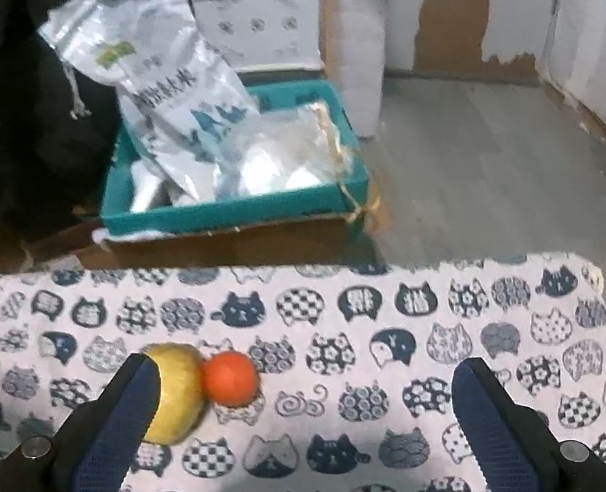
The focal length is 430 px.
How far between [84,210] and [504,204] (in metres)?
1.04

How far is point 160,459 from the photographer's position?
29.5 centimetres

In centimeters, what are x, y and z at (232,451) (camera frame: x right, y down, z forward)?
(-5.5, 16.1, 30.3)

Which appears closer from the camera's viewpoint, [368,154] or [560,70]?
[368,154]

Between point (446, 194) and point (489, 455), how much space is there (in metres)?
1.06

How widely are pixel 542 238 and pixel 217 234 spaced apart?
2.687ft

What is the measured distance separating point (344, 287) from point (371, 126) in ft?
3.05

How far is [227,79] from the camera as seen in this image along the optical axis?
0.62 meters

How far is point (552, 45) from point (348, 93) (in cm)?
104.3

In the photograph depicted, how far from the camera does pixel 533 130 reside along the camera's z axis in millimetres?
1304

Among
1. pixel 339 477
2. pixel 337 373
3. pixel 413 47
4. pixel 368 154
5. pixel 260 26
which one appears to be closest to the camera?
pixel 339 477

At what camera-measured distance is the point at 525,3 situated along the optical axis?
1306 millimetres

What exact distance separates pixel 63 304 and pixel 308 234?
324 mm

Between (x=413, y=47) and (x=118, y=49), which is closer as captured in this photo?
(x=118, y=49)

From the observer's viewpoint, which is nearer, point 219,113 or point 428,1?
point 219,113

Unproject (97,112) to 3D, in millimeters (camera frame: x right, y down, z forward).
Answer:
(-314, -205, 576)

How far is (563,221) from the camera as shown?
38.89 inches

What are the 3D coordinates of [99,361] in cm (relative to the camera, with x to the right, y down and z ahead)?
(-18.5, 10.4, 34.6)

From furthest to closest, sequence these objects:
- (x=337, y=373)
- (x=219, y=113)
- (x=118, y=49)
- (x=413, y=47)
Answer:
1. (x=413, y=47)
2. (x=219, y=113)
3. (x=118, y=49)
4. (x=337, y=373)

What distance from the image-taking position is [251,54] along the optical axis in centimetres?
68.6

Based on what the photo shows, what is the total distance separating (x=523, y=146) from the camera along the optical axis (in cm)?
122.8

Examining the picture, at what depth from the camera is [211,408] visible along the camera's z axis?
1.077 ft

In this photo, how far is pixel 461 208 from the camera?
3.381 ft
